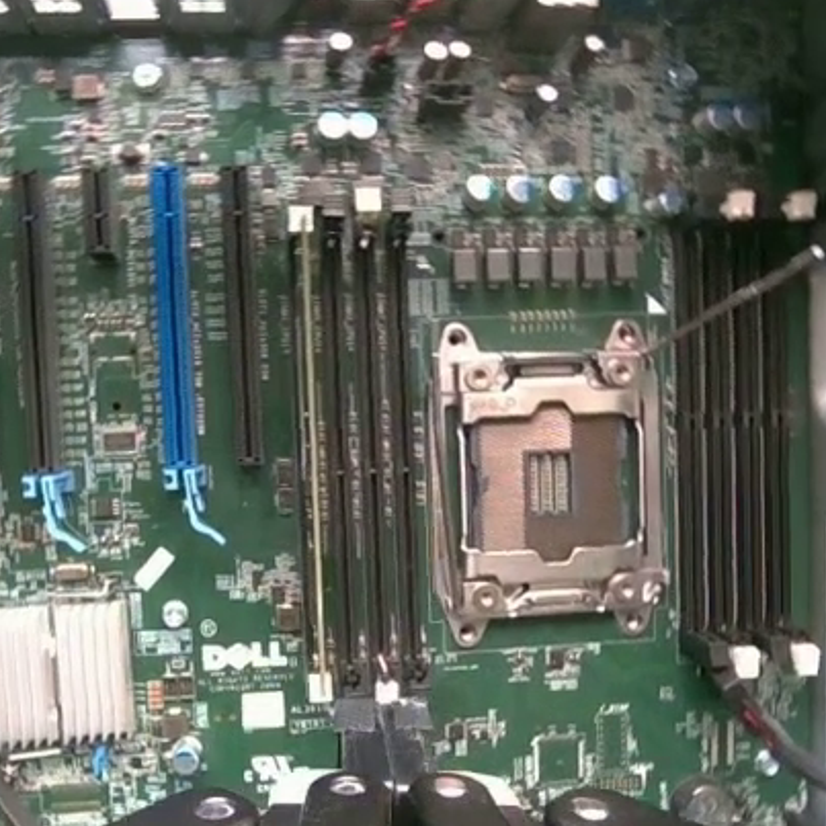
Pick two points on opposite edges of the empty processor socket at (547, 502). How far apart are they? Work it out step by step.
True size: about 8.3 cm
Opposite edges: (540, 353), (553, 613)
Size in the image = sqrt((553 - 540)^2 + (613 - 353)^2) = 260 px
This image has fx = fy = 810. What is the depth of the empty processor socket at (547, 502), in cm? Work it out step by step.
Distance = focal length * true size / size in the image = 810 * 8.3 / 260 = 25.9 cm
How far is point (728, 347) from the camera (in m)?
0.26
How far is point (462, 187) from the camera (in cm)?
25.5
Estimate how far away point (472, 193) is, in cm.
24.7
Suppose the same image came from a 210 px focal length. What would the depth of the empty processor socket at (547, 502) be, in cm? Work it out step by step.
Distance = focal length * true size / size in the image = 210 * 8.3 / 260 = 6.7 cm
